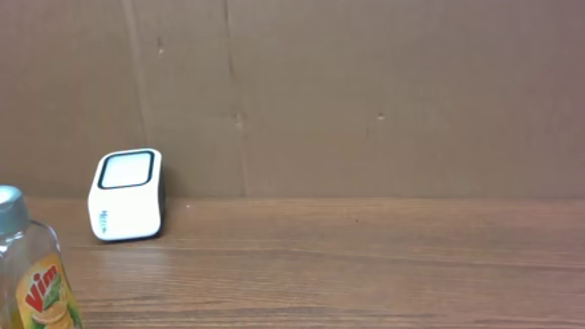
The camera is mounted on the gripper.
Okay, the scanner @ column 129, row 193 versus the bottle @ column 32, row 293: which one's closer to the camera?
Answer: The bottle.
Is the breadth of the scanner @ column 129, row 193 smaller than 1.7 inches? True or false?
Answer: False.
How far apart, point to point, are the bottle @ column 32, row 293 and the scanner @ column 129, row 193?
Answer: Approx. 26 centimeters.
